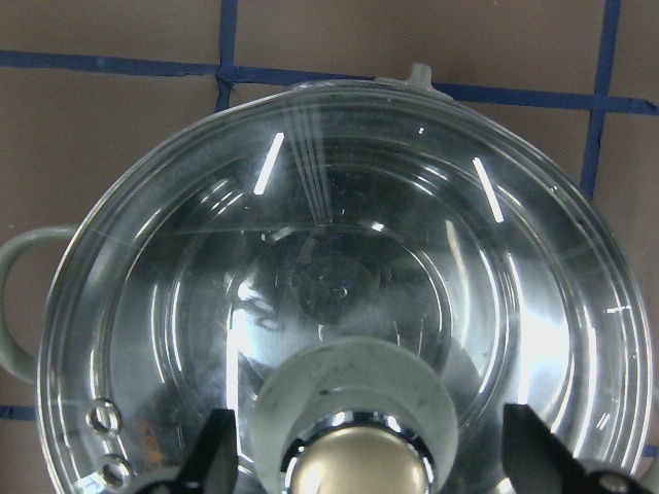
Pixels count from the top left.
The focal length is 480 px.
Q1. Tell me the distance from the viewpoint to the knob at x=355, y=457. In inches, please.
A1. 5.0

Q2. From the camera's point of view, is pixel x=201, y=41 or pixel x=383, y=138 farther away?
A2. pixel x=201, y=41

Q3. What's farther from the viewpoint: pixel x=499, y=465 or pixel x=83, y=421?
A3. pixel x=499, y=465

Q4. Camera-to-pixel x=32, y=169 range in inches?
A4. 11.9

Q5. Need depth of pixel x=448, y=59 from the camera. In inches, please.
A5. 11.7

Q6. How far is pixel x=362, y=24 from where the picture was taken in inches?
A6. 11.5

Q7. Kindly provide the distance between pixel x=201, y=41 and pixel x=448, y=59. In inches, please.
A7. 6.0

